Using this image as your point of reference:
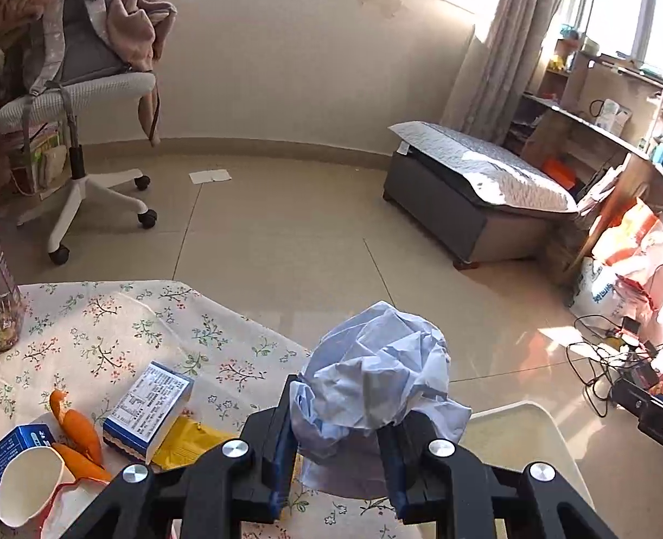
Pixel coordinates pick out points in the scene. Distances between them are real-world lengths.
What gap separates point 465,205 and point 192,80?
134.2 centimetres

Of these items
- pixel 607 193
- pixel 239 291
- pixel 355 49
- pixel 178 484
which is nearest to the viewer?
pixel 178 484

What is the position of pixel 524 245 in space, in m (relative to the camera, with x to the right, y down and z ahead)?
(0.759, -0.113, 1.167)

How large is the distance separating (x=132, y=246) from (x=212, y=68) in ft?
3.25

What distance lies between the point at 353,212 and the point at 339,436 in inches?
48.85

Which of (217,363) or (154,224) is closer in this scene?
(217,363)

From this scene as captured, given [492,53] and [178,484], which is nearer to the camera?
[178,484]

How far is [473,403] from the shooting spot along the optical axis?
0.67 metres

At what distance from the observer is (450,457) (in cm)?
6.6

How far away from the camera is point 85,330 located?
331mm

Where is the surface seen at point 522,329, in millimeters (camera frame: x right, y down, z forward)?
(602, 176, 922)

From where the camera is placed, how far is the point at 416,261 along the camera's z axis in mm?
1092

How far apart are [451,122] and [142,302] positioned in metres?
1.53

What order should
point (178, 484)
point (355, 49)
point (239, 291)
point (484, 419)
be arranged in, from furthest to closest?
point (355, 49)
point (239, 291)
point (484, 419)
point (178, 484)

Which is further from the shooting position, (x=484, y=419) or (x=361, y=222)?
(x=361, y=222)

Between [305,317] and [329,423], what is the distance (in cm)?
71.8

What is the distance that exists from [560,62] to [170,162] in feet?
7.32

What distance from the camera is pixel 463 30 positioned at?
4.390 feet

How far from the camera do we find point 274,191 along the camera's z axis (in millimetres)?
1314

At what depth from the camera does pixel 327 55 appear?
1.38 metres

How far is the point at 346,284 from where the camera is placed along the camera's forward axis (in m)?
0.93

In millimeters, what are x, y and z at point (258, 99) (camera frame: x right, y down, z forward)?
(-357, -842, 1471)

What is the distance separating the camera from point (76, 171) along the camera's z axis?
84.1 cm
